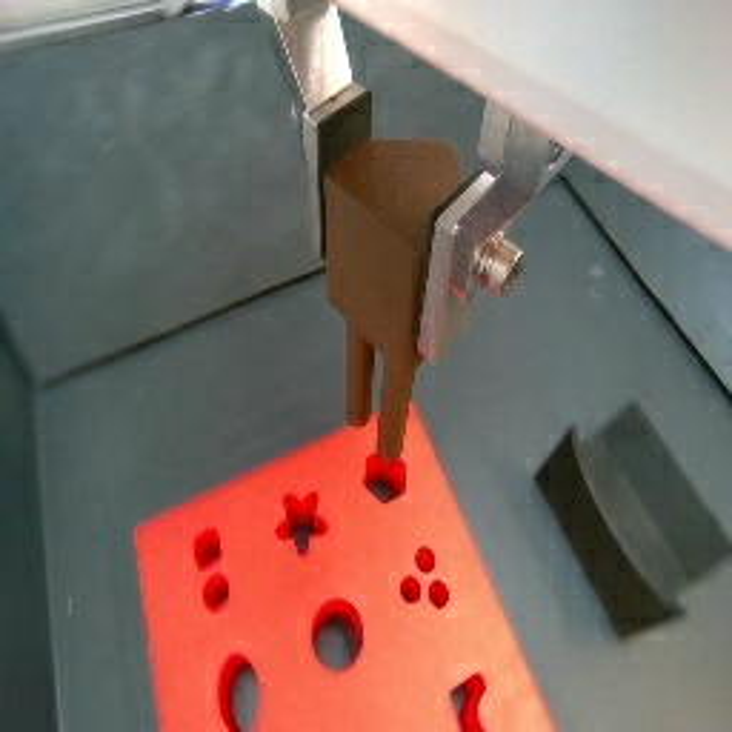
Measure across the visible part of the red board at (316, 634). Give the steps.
Actual span ~ 22.9 cm
Endpoints: (159, 701), (481, 565)
Span in the image = sqrt((481 - 159)**2 + (701 - 565)**2) = 350 px
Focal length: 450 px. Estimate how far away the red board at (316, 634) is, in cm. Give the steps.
Depth = focal length * actual span / span in the image = 450 * 22.9 / 350 = 29.4 cm
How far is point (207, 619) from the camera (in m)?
0.30
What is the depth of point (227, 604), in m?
0.31
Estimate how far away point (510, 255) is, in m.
0.11
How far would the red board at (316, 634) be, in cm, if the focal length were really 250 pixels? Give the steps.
Depth = focal length * actual span / span in the image = 250 * 22.9 / 350 = 16.4 cm
